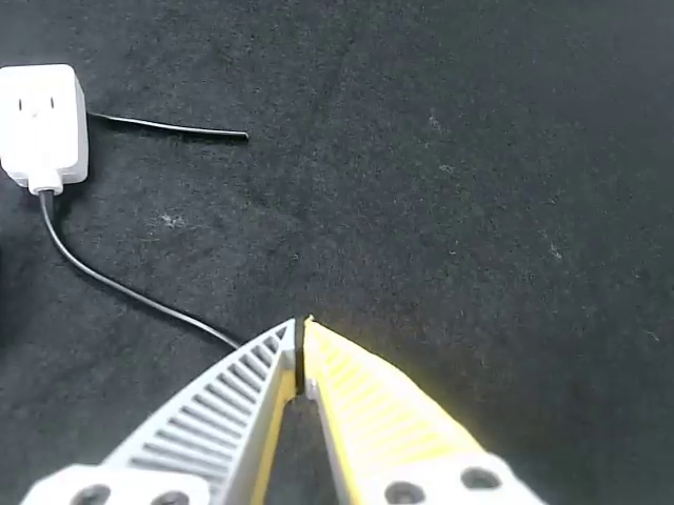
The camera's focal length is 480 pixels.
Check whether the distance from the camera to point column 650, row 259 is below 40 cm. Yes
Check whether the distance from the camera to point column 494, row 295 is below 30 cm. Yes
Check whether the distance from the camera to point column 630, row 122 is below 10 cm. No
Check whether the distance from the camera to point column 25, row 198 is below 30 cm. Yes
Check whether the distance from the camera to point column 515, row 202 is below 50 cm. Yes
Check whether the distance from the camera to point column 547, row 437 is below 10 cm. No
